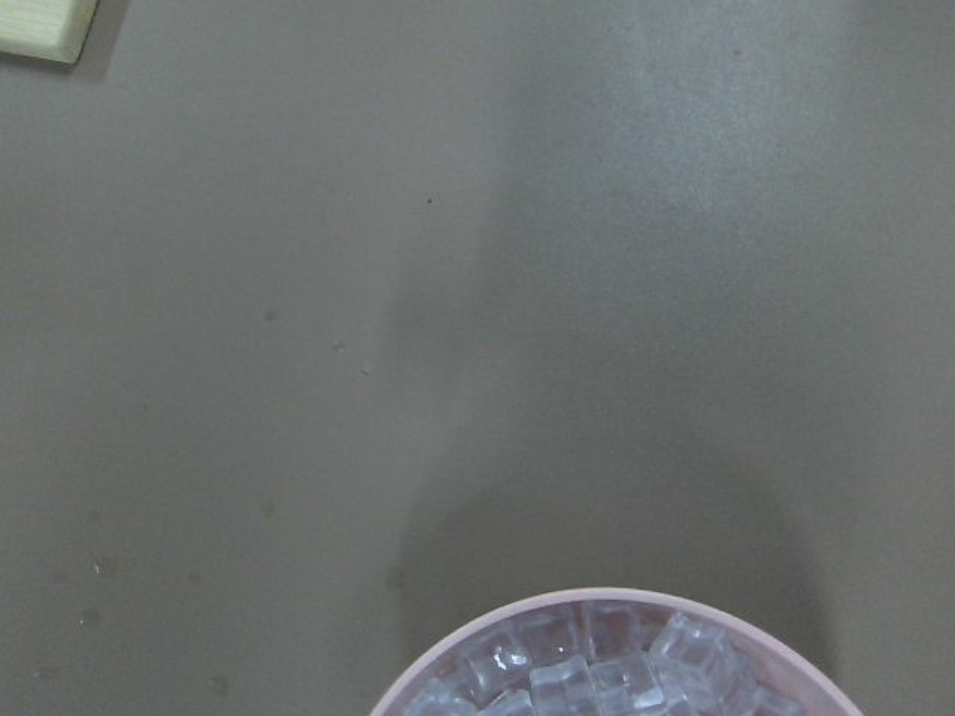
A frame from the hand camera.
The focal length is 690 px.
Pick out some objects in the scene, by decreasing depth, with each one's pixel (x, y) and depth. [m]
- clear ice cube: [551, 636], 0.278 m
- clear ice cube: [614, 630], 0.273 m
- clear ice cube: [493, 661], 0.273 m
- clear ice cube: [454, 674], 0.273 m
- clear ice cube: [627, 685], 0.266 m
- clear ice cube: [699, 661], 0.266 m
- pink bowl: [775, 664], 0.242 m

